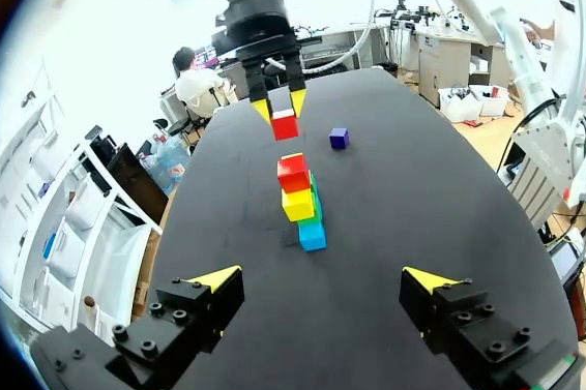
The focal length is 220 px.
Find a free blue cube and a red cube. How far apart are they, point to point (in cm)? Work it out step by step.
Free blue cube: pixel (312, 233), depth ≈ 28.0 cm
Red cube: pixel (293, 175), depth ≈ 23.8 cm
Difference across the image ≈ 7.5 cm
Depth difference = 28.0 − 23.8 = 4.2 cm
Total distance = √(difference across the image² + depth difference²) = √(7.5² + 4.2²) = 8.6 cm
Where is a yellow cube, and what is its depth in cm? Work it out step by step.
Position in the image: (297, 204)
Opposite edges: (282, 205), (313, 204)
Size in the image = √((313 − 282)² + (205 − 204)²) = 31 px
Physical size ≈ 3.5 cm
Depth = focal length × physical size / size in the image = 220 × 3.5 / 31 = 24.8 cm
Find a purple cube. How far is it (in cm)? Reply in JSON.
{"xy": [339, 137], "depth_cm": 41.6}
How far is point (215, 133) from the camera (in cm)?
62.2
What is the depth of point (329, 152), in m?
0.43
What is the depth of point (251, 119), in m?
0.63
